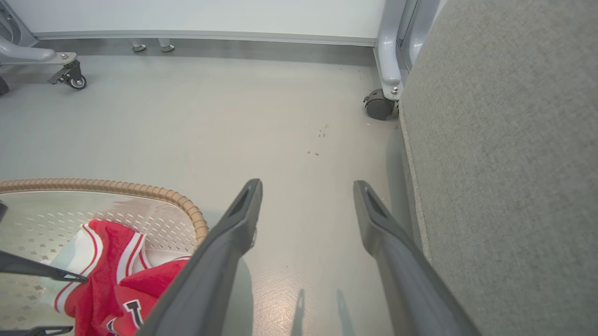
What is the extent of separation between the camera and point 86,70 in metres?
0.605

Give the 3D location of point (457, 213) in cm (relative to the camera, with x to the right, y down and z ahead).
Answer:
(12.4, 3.7, 17.7)

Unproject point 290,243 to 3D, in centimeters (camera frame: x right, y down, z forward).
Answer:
(-1.1, 11.2, 33.7)

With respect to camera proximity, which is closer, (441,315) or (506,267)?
(441,315)

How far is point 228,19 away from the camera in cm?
52.9

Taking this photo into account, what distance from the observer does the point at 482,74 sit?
17.0cm

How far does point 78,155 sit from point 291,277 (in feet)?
1.558

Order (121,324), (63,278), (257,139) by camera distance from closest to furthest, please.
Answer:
(121,324), (63,278), (257,139)

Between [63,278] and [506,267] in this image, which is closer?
[506,267]

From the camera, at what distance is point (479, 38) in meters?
0.180

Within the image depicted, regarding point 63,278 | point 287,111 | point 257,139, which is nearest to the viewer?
point 63,278

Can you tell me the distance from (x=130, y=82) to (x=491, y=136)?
0.722 meters

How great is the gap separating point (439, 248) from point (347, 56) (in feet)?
1.864

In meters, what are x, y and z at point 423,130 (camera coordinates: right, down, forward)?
(0.138, -0.040, 0.252)

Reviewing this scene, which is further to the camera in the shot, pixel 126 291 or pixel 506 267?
pixel 126 291

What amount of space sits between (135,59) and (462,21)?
0.759m

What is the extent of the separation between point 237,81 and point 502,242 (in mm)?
570

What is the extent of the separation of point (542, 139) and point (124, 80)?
76.1 centimetres

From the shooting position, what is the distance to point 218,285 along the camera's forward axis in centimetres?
6.1

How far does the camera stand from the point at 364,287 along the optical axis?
30.4 cm

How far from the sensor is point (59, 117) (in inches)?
19.68

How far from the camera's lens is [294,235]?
344 millimetres

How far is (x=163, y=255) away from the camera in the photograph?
0.984 feet
